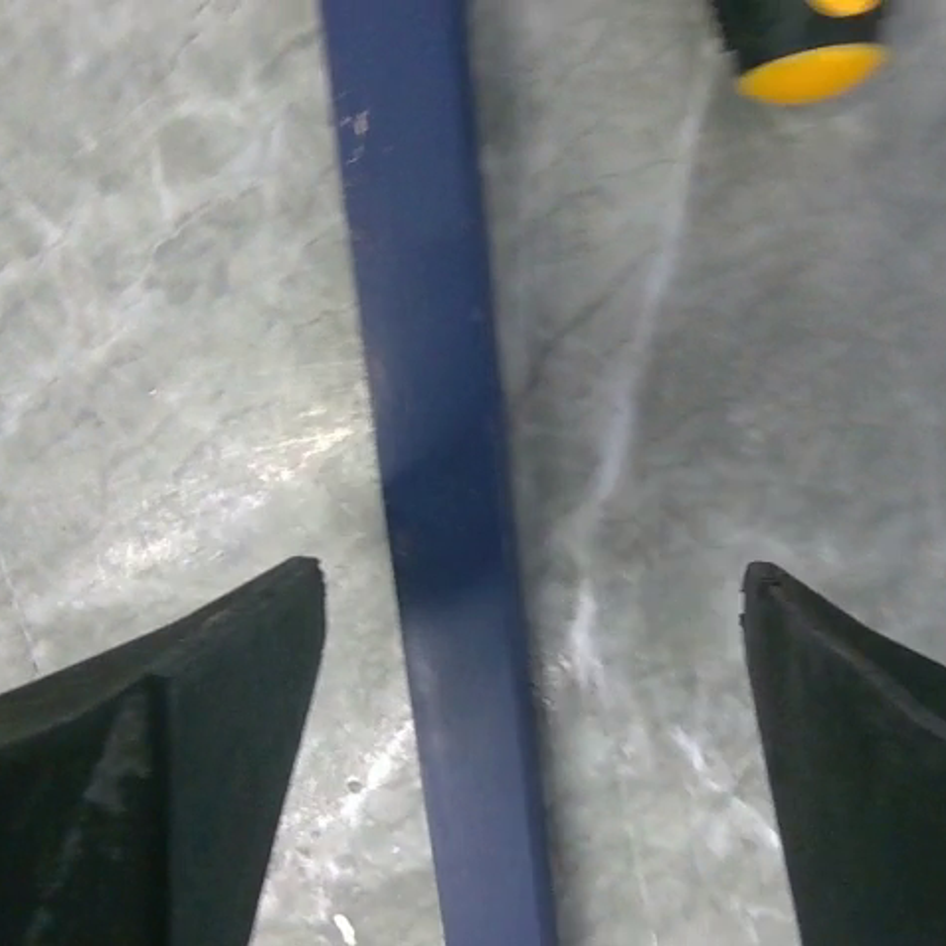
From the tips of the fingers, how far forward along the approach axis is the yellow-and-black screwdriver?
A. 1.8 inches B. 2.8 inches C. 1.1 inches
A.
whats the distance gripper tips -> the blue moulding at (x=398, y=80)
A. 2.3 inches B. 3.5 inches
B.
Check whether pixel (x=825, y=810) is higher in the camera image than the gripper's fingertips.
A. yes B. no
B.
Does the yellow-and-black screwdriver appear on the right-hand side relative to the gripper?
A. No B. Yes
B.
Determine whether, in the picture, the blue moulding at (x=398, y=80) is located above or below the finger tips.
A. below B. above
B.
